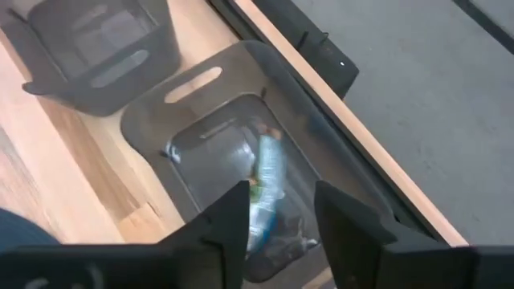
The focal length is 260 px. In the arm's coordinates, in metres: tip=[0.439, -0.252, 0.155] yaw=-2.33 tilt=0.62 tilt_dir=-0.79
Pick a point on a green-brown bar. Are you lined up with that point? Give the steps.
Green-brown bar: at (256, 191)
Going straight down, the gripper lands at: (266, 204)
Gap right in the picture: about -0.010 m
Gap up in the picture: about 0.012 m
Picture right, in the arm's axes = (cos(yaw), sin(yaw)) = (cos(-2.33), sin(-2.33)) = (-0.688, -0.725)
Picture up, in the arm's axes = (-sin(yaw), cos(yaw)) = (0.725, -0.688)
Move = gap right * picture right + gap up * picture up = -0.010 * (-0.688, -0.725) + 0.012 * (0.725, -0.688) = (0.016, -0.001) m
Goal = tip + move = (0.439, -0.252) + (0.016, -0.001) = (0.455, -0.253) m
Length of the move = sqrt(0.016^2 + (-0.001)^2) = 0.016 m
Lined up (within 0.02 m)? 0.016 < 0.02, so yes
